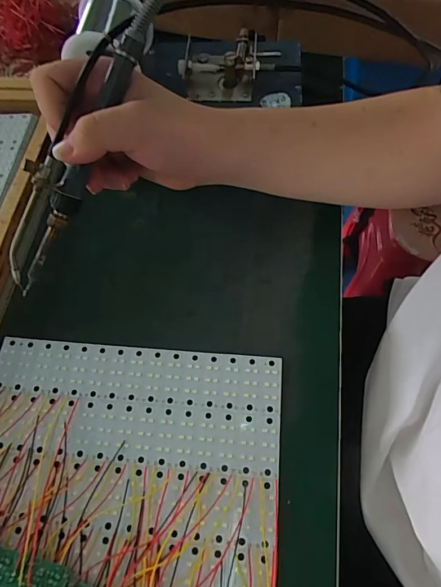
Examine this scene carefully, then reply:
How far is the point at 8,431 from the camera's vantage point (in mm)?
326

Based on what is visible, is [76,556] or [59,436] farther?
[59,436]

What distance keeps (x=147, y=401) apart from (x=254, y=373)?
90 mm

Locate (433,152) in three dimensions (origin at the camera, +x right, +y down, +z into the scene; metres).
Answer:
(0.172, -0.114, 0.337)

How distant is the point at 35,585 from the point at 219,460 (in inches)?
5.56

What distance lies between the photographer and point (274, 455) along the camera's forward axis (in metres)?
0.316

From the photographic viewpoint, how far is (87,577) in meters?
0.282

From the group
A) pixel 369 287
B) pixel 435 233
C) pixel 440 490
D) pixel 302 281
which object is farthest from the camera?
pixel 369 287

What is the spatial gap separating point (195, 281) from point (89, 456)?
17.0 cm

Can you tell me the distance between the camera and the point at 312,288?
1.229 ft

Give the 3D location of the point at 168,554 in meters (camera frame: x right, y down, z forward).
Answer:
(-0.036, 0.181, 0.288)

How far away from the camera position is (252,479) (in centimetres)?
31.0

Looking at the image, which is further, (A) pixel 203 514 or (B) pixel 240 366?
(B) pixel 240 366

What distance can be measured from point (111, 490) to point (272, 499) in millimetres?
119

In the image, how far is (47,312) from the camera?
14.59 inches

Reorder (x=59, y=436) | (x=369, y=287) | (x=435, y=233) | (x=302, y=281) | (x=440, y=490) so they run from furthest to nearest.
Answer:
(x=369, y=287), (x=435, y=233), (x=302, y=281), (x=59, y=436), (x=440, y=490)

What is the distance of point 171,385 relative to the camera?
1.121ft

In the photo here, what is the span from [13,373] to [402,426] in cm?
32.1

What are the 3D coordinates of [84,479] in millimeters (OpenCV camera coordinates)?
(-103, 140, 312)

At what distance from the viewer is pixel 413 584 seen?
0.307 metres

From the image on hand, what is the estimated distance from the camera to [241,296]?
1.235 ft

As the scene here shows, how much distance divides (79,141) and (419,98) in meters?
0.283

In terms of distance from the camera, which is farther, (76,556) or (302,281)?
(302,281)
